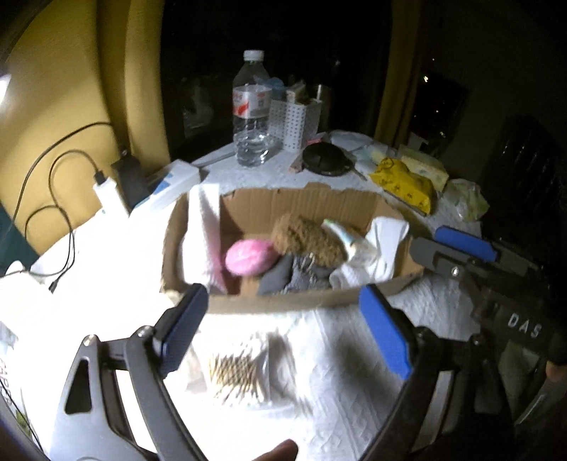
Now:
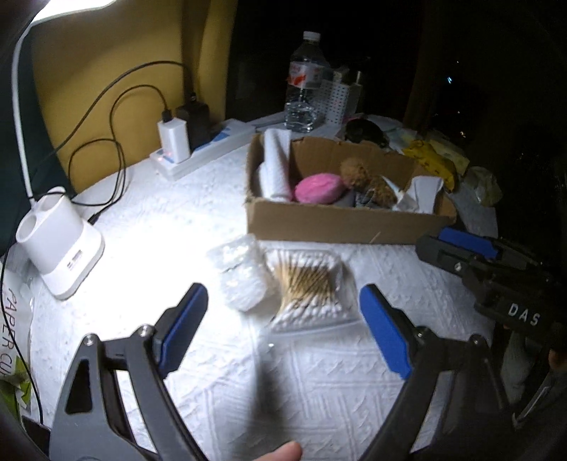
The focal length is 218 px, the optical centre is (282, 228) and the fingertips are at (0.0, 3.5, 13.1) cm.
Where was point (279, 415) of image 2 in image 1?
out of view
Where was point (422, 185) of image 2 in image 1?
[384, 230]
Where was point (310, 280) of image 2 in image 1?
[230, 372]
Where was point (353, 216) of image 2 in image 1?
[281, 298]
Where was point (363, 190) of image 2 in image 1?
[300, 255]
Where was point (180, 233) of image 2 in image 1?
[115, 308]
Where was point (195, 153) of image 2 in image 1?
[135, 210]
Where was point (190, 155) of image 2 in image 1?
[130, 214]
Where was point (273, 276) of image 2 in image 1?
[198, 360]
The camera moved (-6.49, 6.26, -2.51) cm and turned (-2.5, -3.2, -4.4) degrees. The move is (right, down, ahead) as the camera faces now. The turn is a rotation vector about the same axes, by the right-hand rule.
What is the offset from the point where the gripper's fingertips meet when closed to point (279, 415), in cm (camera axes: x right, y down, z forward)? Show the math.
Same point in image 1: out of view, so can't triangulate
Estimated depth ≈ 12.4 cm
Right of the camera ≈ -0.2 cm
Down from the camera ≈ 14.7 cm
Offset = (right, down, depth) - fingertips = (-0.2, 14.7, 12.4) - (0.0, 3.5, 13.1) = (-0.2, 11.2, -0.7) cm
Between the fingers? no
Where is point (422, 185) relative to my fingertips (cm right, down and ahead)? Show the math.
Same point in image 1: (384, 230)
Lens distortion: too large to triangulate
Estimated depth ≈ 25.8 cm
Right of the camera ≈ 19.9 cm
Down from the camera ≈ -6.1 cm
Offset = (right, down, depth) - fingertips = (19.9, -6.1, 25.8) - (0.0, 3.5, 13.1) = (19.9, -9.6, 12.7) cm
Between the fingers? no
